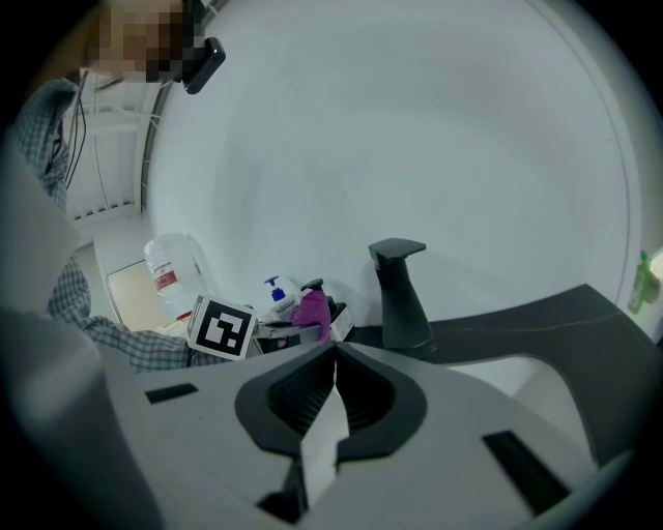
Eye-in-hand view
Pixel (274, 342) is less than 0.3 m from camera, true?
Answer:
Yes.
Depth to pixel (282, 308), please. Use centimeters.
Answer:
Looks like 36.0 cm.
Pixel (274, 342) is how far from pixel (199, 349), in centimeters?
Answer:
Roughly 9.5 cm in a straight line.
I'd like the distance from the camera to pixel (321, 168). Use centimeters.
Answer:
Somewhere near 26.7 cm.
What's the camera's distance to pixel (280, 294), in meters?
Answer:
Pixel (280, 294) sits about 0.368 m away.
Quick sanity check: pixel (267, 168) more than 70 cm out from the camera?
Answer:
No.
